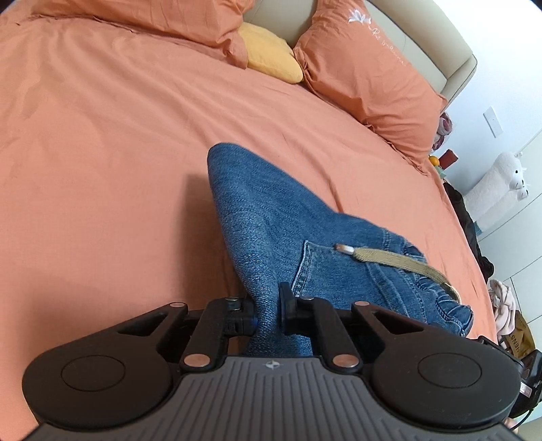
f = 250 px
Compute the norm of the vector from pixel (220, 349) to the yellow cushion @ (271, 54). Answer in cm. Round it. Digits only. 70
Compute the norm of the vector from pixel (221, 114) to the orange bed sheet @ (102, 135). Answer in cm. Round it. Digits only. 19
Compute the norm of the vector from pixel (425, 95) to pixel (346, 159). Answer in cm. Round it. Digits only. 61
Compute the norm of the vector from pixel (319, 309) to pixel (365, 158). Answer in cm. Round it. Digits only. 55
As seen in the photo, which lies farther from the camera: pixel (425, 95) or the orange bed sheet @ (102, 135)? pixel (425, 95)
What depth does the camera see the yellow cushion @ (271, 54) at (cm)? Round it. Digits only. 55
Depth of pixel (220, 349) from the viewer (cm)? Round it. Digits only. 7
